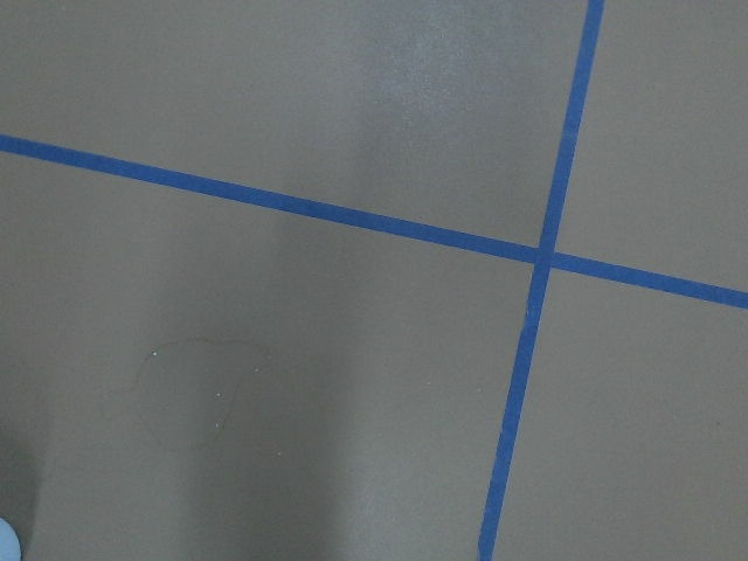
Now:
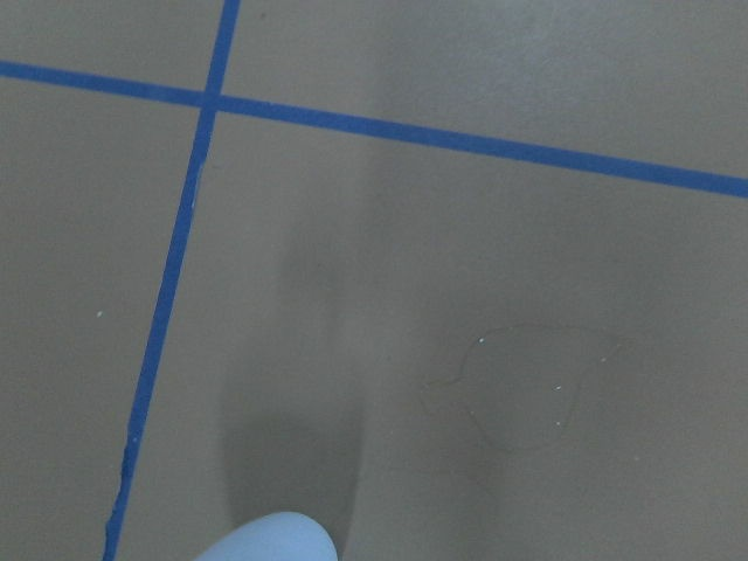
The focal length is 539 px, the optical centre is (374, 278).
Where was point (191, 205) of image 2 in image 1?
out of view
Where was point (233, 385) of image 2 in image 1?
out of view
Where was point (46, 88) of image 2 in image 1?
out of view
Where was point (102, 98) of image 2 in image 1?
out of view
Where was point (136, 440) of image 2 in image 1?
out of view
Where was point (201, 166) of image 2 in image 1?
out of view
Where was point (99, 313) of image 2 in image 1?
out of view
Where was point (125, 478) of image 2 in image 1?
out of view
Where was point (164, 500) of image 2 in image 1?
out of view
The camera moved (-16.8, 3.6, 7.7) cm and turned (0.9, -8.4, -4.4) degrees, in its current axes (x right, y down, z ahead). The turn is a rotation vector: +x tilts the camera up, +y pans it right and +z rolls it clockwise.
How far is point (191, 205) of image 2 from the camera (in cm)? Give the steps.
Same point in image 1: out of view, so can't triangulate
Depth: about 29.9 cm
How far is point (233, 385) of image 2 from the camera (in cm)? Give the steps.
Same point in image 1: out of view, so can't triangulate
Depth: about 29.1 cm
